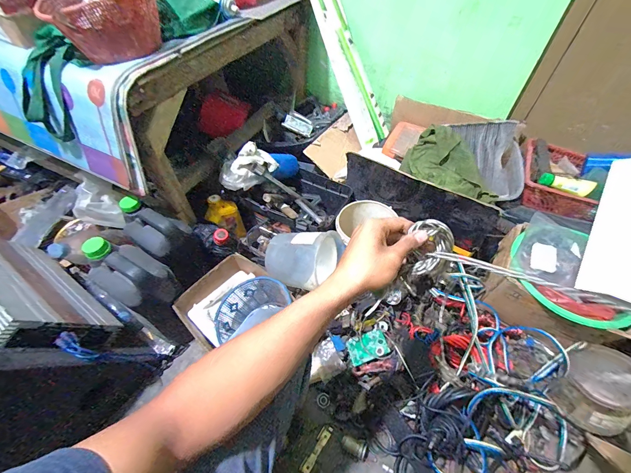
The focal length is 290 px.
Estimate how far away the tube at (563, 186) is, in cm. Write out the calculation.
Endpoints: (538, 179), (594, 189)
Real size ≈ 14.7 cm
Apparent size = √((594 − 538)² + (189 − 179)²) = 57 px
Depth = focal length × real size / apparent size = 290 × 14.7 / 57 = 74.8 cm
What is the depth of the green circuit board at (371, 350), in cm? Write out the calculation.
Endpoints: (348, 354), (387, 339)
Real size ≈ 10.8 cm
Apparent size = √((387 − 348)² + (354 − 339)²) = 42 px
Depth = focal length × real size / apparent size = 290 × 10.8 / 42 = 74.6 cm
